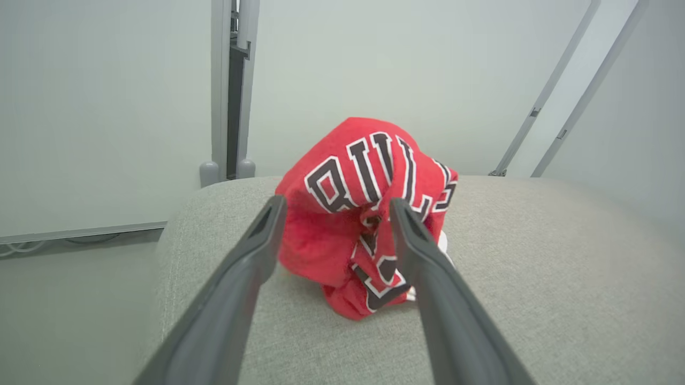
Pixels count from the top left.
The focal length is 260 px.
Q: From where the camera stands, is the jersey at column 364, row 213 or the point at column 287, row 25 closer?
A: The jersey at column 364, row 213 is nearer the lens.
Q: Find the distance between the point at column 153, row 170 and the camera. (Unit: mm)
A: 553mm or so.
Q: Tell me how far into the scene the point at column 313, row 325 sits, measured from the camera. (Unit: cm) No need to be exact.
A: Somewhere near 20cm.
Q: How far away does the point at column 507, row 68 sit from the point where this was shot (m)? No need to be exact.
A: Depth: 0.86m.
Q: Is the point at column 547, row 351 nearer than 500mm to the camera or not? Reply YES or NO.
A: YES
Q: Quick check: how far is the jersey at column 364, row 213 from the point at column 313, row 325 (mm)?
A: About 100mm.
